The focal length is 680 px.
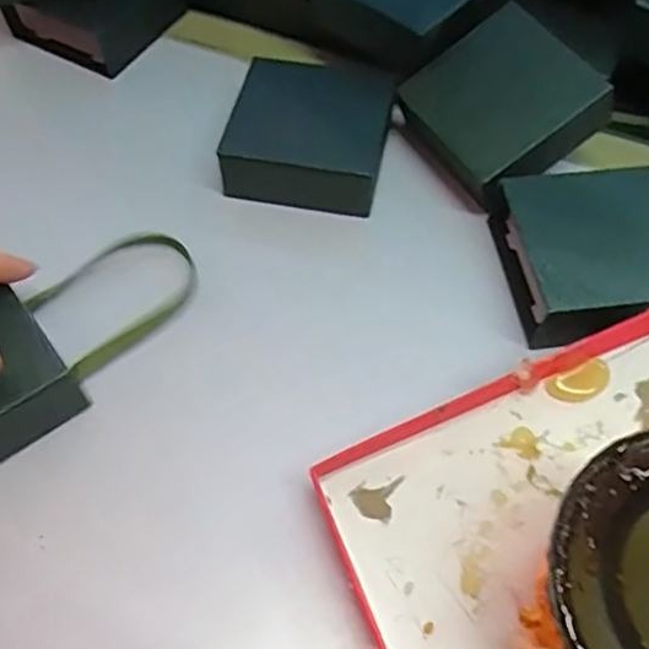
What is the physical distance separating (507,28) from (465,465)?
0.868ft

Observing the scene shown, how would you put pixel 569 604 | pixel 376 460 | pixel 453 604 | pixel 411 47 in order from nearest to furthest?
pixel 569 604
pixel 453 604
pixel 376 460
pixel 411 47

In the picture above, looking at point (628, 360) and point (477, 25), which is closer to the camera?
point (628, 360)

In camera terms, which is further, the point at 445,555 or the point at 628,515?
the point at 445,555

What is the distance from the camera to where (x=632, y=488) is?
241 mm

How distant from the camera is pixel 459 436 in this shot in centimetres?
32.5

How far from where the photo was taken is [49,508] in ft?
1.037

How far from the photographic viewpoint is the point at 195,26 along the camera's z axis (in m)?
0.506

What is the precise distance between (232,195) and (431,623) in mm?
261

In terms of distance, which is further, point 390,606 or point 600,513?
point 390,606

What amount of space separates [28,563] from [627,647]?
9.61 inches

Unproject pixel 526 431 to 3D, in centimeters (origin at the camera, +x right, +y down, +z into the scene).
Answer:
(9.7, 5.1, 32.5)

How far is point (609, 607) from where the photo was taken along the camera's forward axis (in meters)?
0.222

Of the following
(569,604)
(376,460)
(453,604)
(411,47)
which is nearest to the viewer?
(569,604)

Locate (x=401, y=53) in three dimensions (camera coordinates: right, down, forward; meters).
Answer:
(0.048, -0.166, 0.421)

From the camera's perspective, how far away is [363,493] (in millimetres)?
313

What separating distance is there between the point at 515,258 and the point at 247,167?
0.164 meters

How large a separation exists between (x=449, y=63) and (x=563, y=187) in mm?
108

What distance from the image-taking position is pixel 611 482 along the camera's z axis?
241 mm

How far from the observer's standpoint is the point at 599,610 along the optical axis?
0.220 meters

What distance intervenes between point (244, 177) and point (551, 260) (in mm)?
179

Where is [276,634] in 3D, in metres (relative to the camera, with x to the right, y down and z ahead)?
(-0.020, 0.132, 0.290)

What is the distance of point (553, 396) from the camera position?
0.332m
